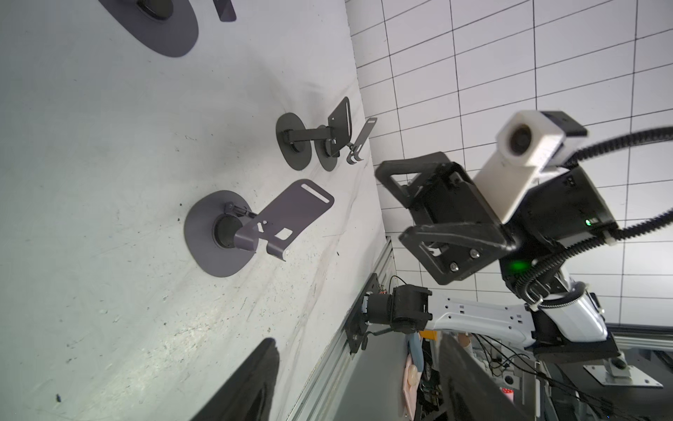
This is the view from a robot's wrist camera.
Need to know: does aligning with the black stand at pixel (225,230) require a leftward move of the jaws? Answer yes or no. Yes.
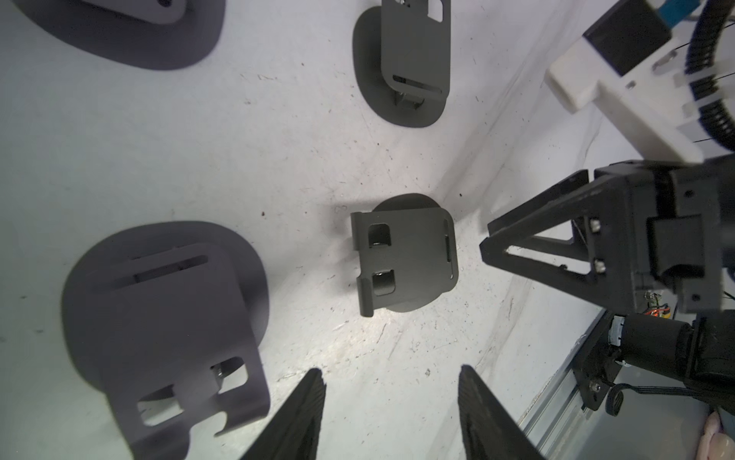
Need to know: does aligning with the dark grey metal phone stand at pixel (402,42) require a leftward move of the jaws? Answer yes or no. No.
